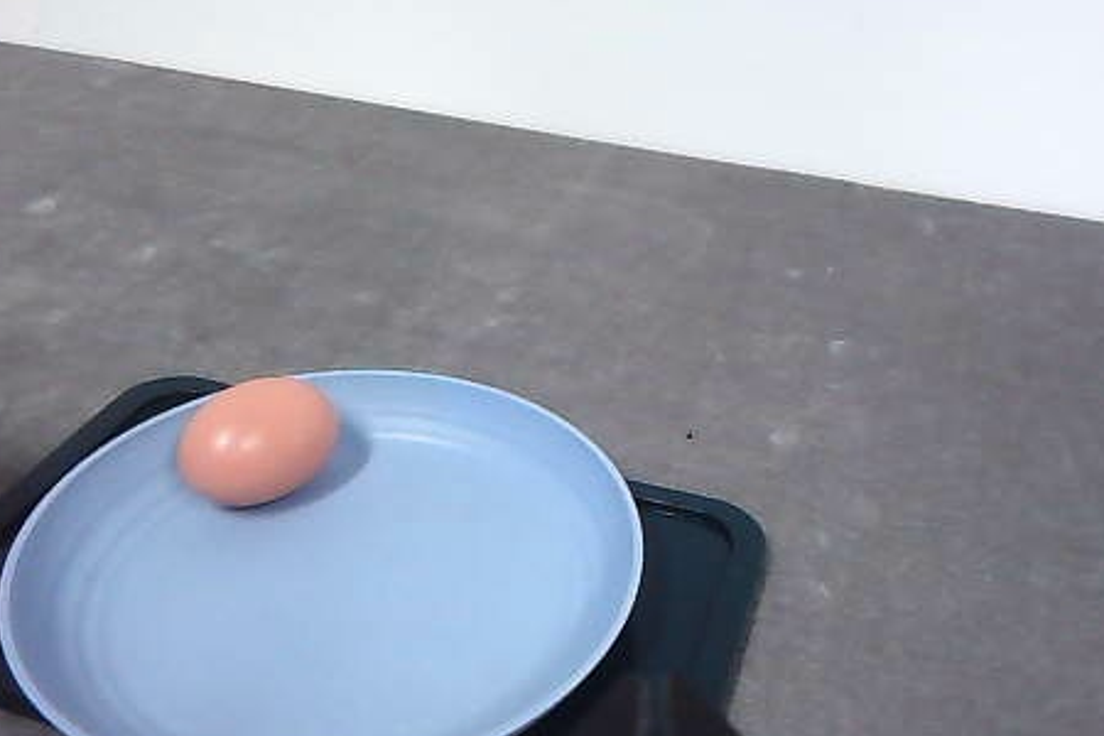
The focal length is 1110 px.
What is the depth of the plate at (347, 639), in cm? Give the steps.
True size ~ 19.4 cm
Opposite edges: (8, 660), (636, 514)
Size in the image = sqrt((636 - 8)**2 + (660 - 514)**2) = 645 px
Depth = focal length * true size / size in the image = 1110 * 19.4 / 645 = 33.4 cm
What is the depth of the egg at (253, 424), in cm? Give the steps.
True size ~ 4.4 cm
Opposite edges: (243, 382), (272, 499)
Size in the image = sqrt((272 - 243)**2 + (499 - 382)**2) = 121 px
Depth = focal length * true size / size in the image = 1110 * 4.4 / 121 = 40.4 cm
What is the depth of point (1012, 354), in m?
0.550
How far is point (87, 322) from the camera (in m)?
0.511
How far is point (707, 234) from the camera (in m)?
0.628
